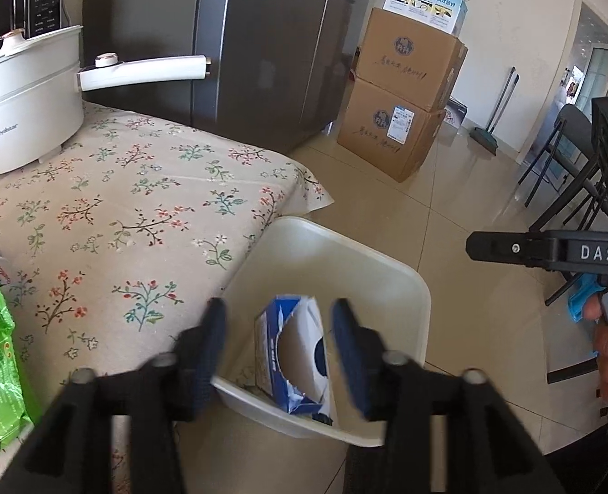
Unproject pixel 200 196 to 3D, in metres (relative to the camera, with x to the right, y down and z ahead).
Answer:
(-0.104, -0.051, 0.265)

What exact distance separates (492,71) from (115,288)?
2.741 m

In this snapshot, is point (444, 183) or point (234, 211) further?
point (444, 183)

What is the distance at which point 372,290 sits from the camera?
0.375 m

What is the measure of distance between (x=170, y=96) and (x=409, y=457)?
648 mm

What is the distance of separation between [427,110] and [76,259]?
39.68 inches

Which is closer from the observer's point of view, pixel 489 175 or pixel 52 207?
pixel 52 207

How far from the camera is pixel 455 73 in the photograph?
77.7cm

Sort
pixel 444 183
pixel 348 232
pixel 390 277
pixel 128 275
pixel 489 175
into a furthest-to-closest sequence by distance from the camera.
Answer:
pixel 489 175 → pixel 444 183 → pixel 348 232 → pixel 390 277 → pixel 128 275

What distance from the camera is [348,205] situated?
2.745ft

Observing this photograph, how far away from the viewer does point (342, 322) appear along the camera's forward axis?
0.343ft

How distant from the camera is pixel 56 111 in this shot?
8.99 inches

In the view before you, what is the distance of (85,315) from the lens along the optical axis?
155 mm

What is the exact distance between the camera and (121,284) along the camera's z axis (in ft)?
0.594

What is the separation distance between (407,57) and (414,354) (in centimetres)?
92.6

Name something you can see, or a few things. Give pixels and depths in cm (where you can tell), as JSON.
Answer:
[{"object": "white bin", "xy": [404, 282], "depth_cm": 34.3}, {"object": "blue tissue box", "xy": [297, 359]}]

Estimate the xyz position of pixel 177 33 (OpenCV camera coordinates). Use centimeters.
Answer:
(-23.2, -40.6, 37.7)

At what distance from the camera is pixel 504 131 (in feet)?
6.104
